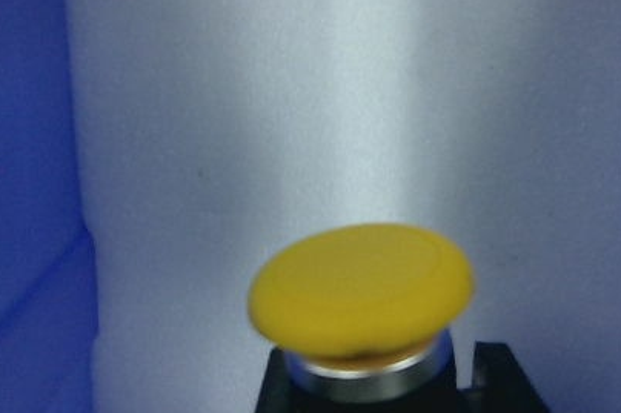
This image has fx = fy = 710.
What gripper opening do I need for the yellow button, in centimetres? 4.4
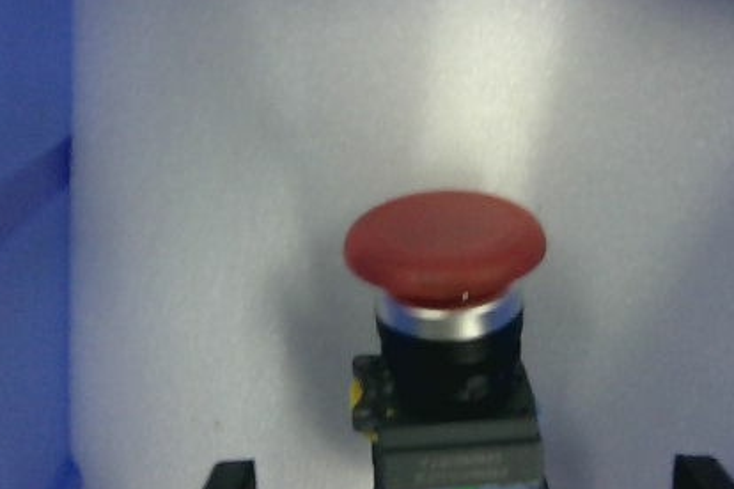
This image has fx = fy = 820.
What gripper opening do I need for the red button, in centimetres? 4.3
